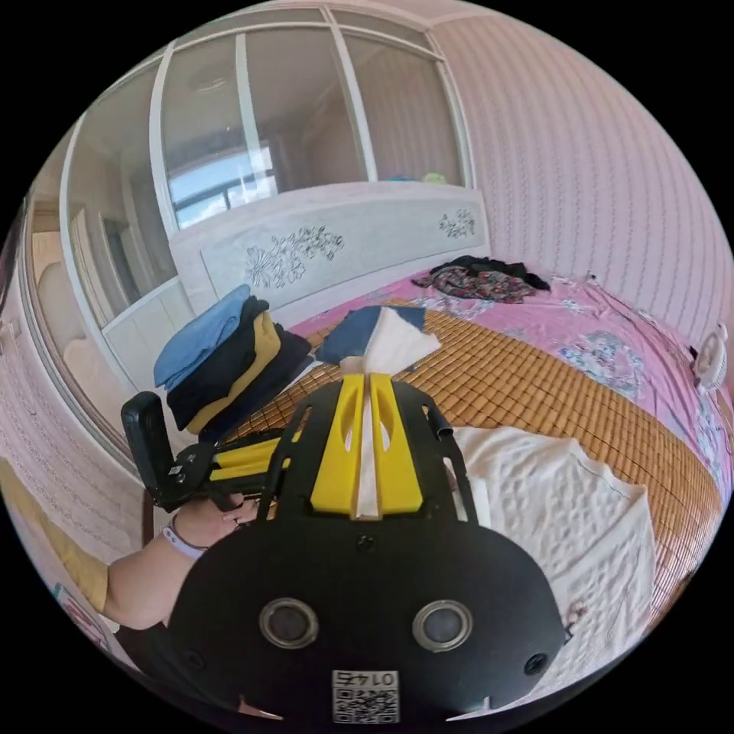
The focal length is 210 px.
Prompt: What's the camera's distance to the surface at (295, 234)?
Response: Around 76.9 centimetres.

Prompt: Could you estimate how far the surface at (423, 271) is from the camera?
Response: Around 116.2 centimetres.

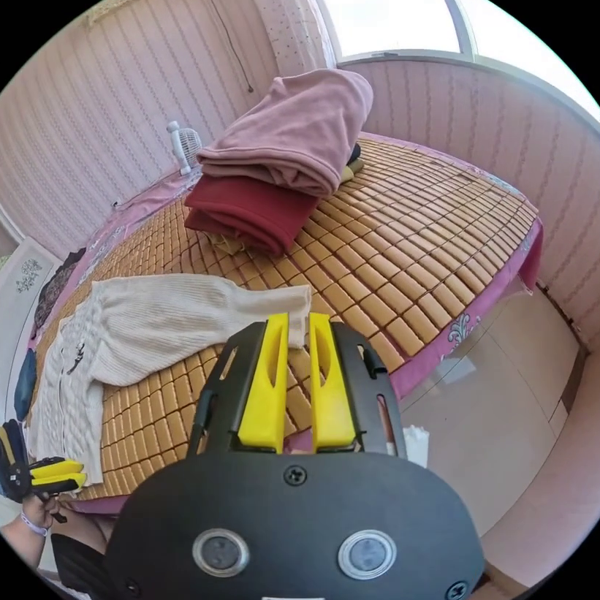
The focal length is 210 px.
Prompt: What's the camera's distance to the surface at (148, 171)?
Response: Around 131.5 centimetres.

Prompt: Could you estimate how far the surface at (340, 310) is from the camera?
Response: Around 24.3 centimetres.

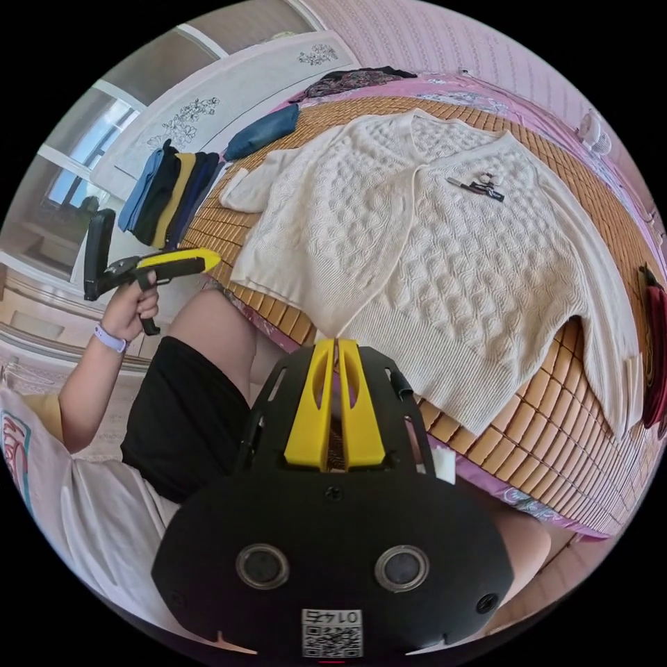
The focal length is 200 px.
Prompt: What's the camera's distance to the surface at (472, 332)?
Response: Around 16.9 centimetres.

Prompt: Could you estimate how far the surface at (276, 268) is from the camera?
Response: Around 27.5 centimetres.

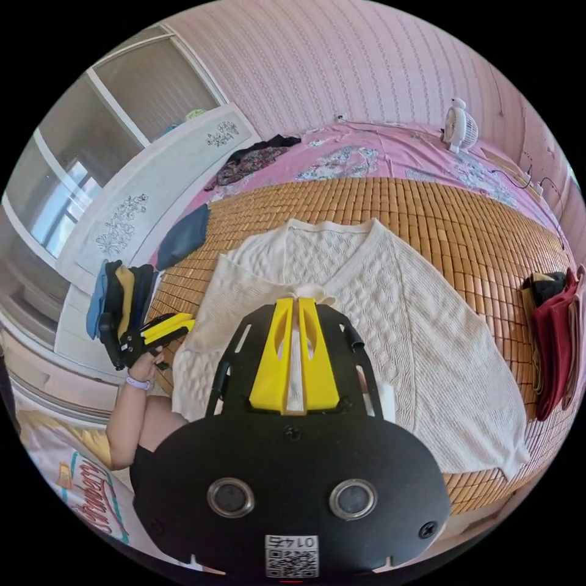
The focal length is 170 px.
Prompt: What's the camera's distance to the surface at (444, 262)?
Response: Around 28.4 centimetres.

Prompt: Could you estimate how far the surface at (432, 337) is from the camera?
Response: Around 23.4 centimetres.

